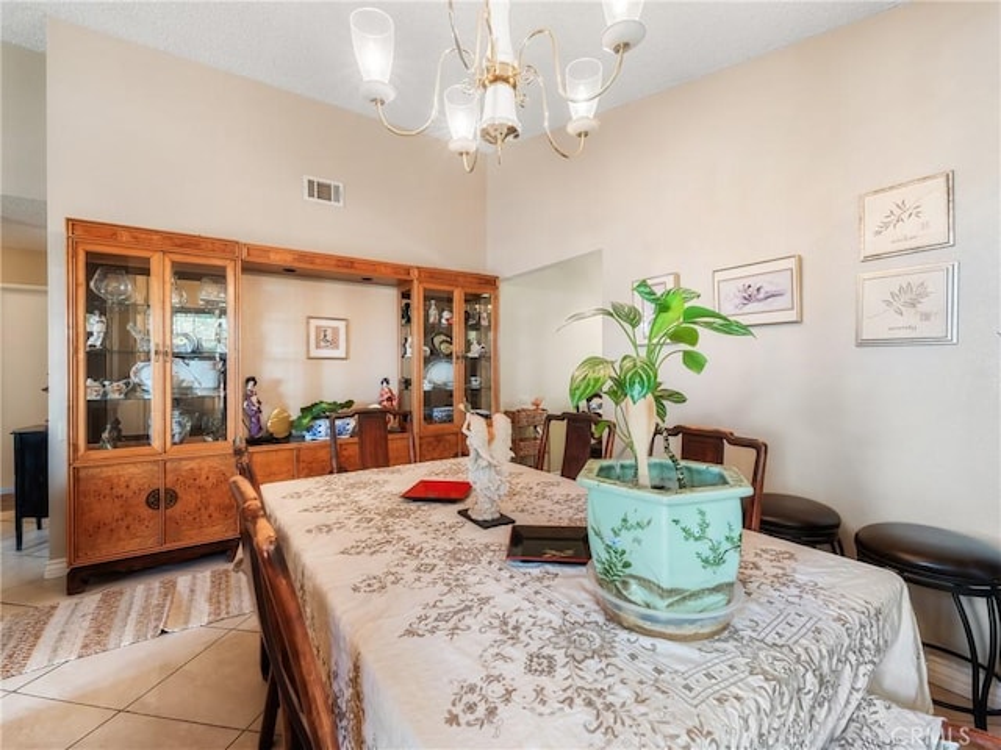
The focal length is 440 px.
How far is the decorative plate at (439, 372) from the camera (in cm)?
375.8
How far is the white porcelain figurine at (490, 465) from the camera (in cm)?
140.8
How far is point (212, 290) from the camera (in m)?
2.832
